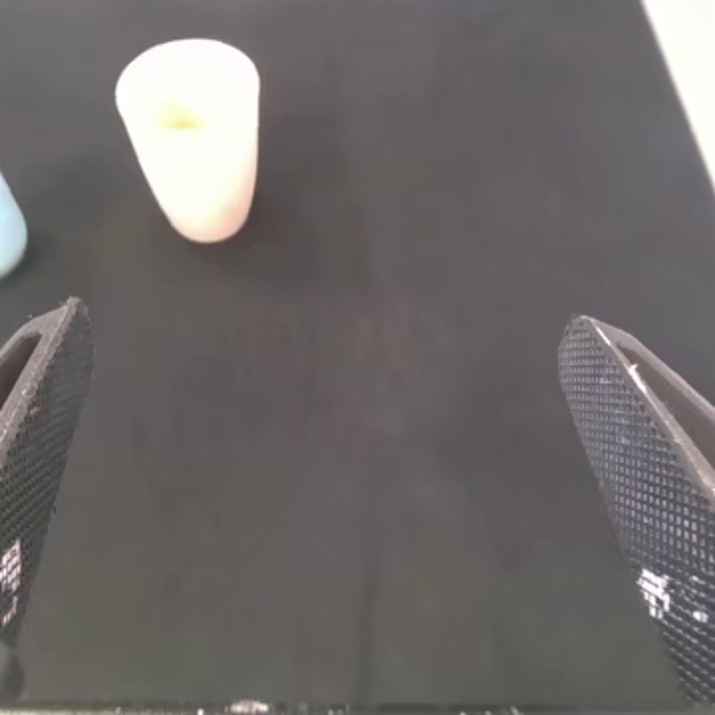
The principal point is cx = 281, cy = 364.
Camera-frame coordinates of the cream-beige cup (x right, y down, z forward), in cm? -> (-4.9, -12.0, 33.9)
